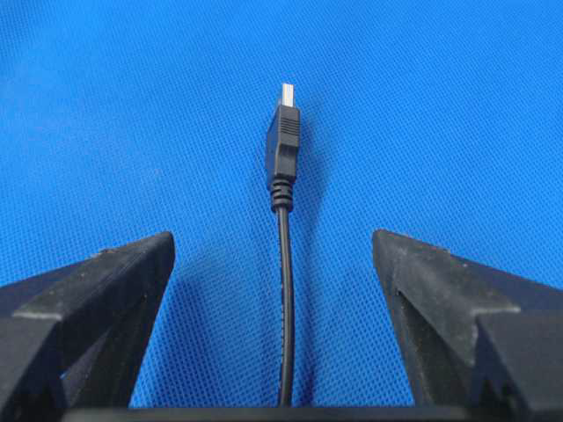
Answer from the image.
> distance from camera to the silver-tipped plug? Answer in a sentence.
The range from the camera to the silver-tipped plug is 178 mm.
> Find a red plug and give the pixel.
I can't find the red plug in this picture.
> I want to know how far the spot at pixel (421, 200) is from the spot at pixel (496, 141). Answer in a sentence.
As the crow flies, the spot at pixel (421, 200) to the spot at pixel (496, 141) is 36 mm.
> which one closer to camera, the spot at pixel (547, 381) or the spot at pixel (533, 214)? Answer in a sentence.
Checking the spot at pixel (547, 381) against the spot at pixel (533, 214), the one with less depth is the spot at pixel (547, 381).
